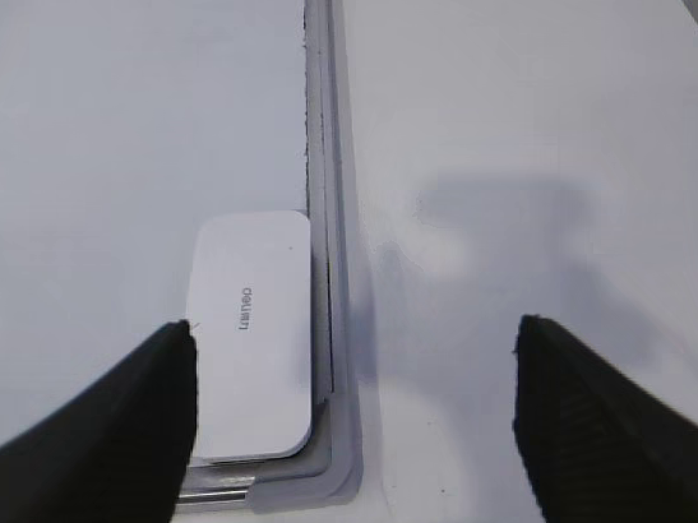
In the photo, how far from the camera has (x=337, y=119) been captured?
430 millimetres

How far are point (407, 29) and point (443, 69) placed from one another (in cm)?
5.4

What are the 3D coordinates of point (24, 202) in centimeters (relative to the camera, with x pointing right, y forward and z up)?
(-20.5, 40.2, 3.8)

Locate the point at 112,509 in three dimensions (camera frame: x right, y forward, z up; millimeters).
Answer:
(-31, 87, -33)

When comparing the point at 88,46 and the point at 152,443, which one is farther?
the point at 88,46

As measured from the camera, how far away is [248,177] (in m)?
0.398

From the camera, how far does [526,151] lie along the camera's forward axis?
404mm

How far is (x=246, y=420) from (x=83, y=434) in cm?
20.2

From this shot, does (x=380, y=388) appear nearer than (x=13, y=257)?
Yes

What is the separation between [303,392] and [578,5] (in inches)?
15.09

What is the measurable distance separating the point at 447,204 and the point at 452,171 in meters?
0.027

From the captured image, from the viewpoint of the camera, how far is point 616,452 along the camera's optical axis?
7.9 centimetres

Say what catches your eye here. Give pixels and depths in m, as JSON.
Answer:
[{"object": "eraser", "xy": [252, 329], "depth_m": 0.300}]

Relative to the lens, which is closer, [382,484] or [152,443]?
[152,443]

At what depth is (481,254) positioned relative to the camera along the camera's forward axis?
364 millimetres

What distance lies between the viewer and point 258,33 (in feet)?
1.579

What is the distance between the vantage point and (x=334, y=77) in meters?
0.453

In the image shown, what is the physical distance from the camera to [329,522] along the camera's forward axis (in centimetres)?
29.2
